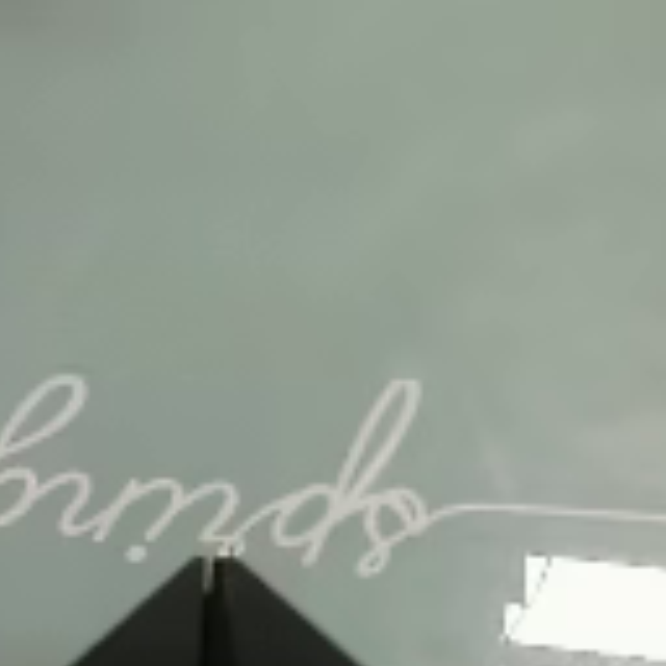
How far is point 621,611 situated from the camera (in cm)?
26.9

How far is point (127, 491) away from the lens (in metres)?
0.260

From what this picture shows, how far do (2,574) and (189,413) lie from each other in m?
0.063

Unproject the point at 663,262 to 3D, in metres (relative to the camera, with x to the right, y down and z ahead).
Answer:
(0.062, -0.013, 0.236)

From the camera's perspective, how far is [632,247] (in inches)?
9.27

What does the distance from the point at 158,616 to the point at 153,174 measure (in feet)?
0.320

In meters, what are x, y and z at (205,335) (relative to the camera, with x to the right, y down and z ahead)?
(-0.026, 0.001, 0.245)

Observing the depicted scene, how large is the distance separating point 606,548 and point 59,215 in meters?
0.135

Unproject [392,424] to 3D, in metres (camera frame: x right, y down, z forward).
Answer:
(0.012, 0.019, 0.252)

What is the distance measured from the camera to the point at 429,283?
0.787 feet

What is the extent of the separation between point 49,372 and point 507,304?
95 mm

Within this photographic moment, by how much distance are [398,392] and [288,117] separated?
0.203 ft

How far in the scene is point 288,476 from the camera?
0.258 metres

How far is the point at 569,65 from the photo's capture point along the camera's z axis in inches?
8.74

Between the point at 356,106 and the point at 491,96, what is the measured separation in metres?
0.025

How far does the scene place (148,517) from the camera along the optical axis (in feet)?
0.862

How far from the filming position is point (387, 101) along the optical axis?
22.5cm

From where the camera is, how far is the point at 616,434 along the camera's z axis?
0.251m
